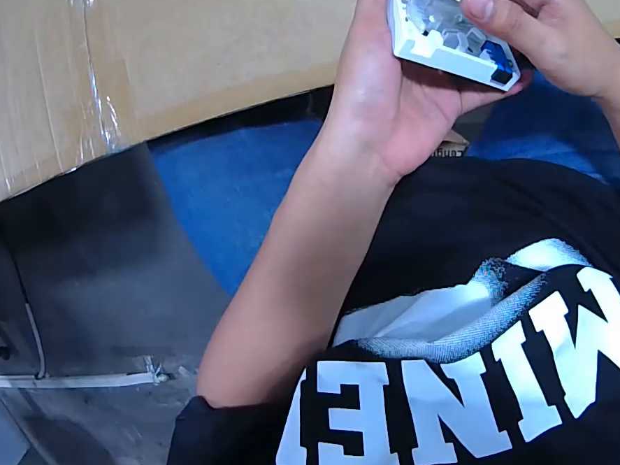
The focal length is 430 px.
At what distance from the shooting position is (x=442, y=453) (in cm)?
23.2

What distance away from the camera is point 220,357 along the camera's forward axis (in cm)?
32.0

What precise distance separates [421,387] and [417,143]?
16.0cm

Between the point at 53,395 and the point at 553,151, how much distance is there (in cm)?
204.7

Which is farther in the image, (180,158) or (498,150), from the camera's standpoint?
(180,158)

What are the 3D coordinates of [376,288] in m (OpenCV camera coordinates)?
(0.055, 0.046, 0.354)

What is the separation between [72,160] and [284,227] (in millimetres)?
279

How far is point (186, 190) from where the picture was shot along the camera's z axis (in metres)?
0.45

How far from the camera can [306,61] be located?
13.36 inches

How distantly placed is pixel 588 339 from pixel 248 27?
1.142 feet

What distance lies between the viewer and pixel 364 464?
23.7 cm

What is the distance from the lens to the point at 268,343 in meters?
0.31

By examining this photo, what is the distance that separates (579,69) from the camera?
0.678 ft

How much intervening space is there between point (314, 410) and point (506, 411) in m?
0.13

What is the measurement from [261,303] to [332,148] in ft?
0.39

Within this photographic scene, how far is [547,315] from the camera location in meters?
0.25

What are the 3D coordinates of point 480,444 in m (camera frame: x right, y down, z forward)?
(0.100, 0.134, 0.231)

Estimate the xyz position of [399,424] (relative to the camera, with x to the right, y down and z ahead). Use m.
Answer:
(0.054, 0.128, 0.261)

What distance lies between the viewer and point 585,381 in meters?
0.20
